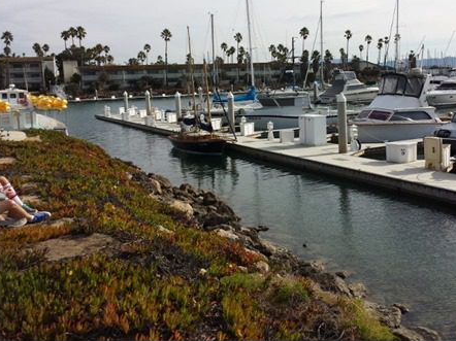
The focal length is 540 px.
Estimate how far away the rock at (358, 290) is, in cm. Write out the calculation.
Opposite edges: (348, 289), (367, 289)
Real size ≈ 37.1 cm
Size in the image = 367 - 348 = 19 px
Depth = focal length * real size / size in the image = 540 * 37.1 / 19 = 1054.4 cm
